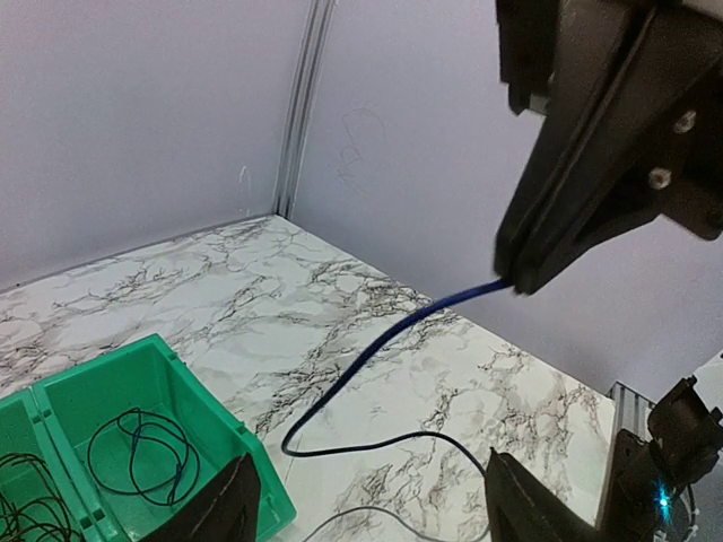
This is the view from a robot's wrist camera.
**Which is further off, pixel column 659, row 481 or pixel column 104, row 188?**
Pixel column 104, row 188 is deeper.

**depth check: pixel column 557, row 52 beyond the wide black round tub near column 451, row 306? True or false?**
I'd need a view that shows the wide black round tub, and this one doesn't.

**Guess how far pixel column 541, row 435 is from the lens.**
Depth: 384 mm.

